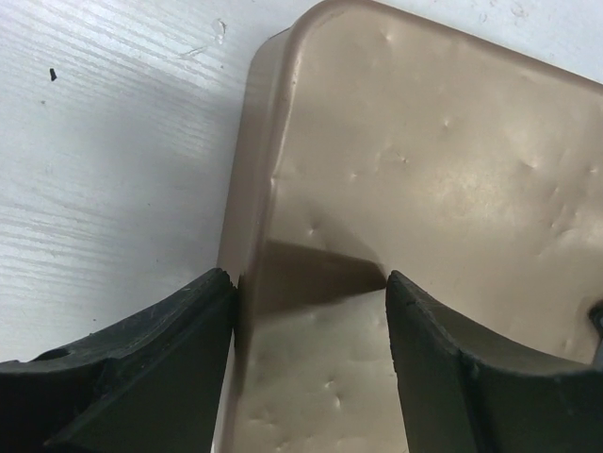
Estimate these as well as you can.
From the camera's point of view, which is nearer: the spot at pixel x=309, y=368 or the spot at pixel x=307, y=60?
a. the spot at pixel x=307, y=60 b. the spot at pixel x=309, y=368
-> a.
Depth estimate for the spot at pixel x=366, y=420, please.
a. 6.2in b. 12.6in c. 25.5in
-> a.
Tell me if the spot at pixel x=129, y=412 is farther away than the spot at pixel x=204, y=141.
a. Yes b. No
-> b.
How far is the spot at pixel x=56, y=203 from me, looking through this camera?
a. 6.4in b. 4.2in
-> a.
